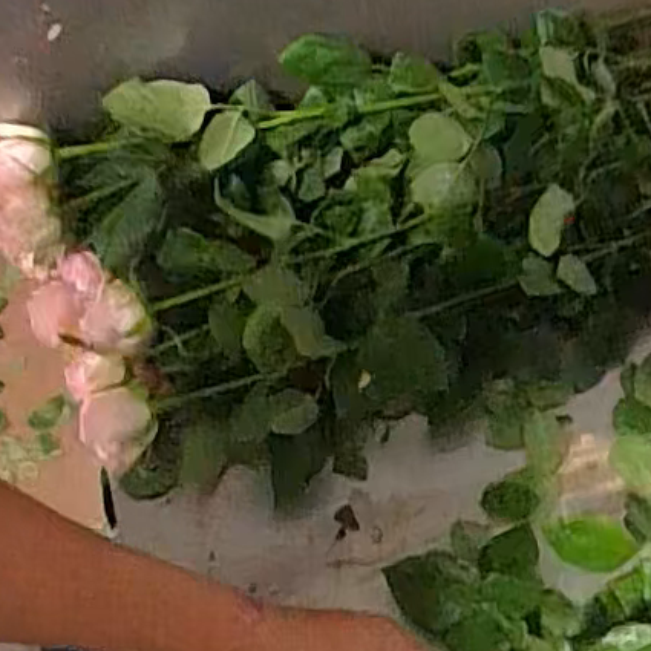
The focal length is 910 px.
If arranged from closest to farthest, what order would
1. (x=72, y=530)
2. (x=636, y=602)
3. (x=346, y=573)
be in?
(x=72, y=530) < (x=636, y=602) < (x=346, y=573)

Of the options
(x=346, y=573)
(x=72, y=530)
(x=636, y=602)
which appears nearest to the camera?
(x=72, y=530)

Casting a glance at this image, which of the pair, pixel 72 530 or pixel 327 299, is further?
pixel 327 299

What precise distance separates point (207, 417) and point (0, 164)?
0.198m

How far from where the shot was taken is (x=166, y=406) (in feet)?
1.970

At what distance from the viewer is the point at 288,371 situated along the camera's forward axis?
1.919 ft

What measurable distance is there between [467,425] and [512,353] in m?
0.058

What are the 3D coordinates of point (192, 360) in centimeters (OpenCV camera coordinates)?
(-8.6, 2.4, 59.9)

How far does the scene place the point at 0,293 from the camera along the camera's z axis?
1.494m

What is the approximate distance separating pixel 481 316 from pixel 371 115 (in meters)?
0.151

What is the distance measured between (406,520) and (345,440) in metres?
0.065

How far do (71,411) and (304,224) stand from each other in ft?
3.195

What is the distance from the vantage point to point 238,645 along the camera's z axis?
446mm

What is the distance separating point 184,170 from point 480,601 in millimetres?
312

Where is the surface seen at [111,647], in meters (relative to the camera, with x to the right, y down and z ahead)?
(-0.104, 0.157, 0.444)

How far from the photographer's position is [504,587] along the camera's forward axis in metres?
0.523

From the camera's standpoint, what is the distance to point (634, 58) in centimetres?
64.2

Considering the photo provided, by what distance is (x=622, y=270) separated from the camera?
2.039 feet

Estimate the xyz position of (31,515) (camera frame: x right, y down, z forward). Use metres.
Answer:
(-0.137, 0.089, 0.430)

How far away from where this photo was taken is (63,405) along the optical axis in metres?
1.453

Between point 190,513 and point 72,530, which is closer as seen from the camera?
point 72,530

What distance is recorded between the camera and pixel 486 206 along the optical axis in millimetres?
617

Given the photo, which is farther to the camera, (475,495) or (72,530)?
(475,495)
